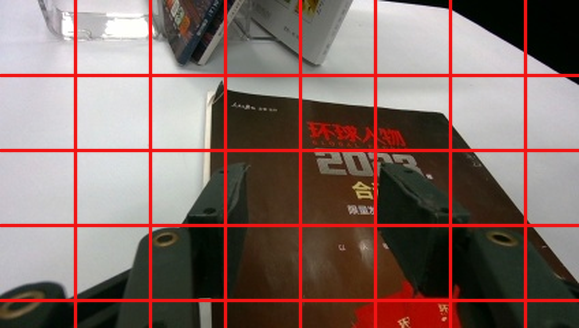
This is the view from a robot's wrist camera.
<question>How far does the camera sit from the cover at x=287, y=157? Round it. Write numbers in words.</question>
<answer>nineteen centimetres</answer>
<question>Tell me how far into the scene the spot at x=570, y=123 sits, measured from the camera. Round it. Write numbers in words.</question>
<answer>thirty-four centimetres</answer>
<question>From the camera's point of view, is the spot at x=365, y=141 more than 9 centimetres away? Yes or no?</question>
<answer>yes</answer>
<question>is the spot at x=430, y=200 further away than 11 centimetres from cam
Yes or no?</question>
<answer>no</answer>
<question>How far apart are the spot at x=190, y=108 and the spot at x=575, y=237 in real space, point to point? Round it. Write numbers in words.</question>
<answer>twenty-eight centimetres</answer>
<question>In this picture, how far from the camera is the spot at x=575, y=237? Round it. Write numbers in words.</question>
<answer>twenty centimetres</answer>
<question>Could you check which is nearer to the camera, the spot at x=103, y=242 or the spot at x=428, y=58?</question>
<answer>the spot at x=103, y=242</answer>
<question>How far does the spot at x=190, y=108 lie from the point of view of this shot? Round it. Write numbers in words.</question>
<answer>twenty-one centimetres</answer>
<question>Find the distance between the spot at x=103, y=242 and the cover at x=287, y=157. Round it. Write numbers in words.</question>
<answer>eleven centimetres</answer>
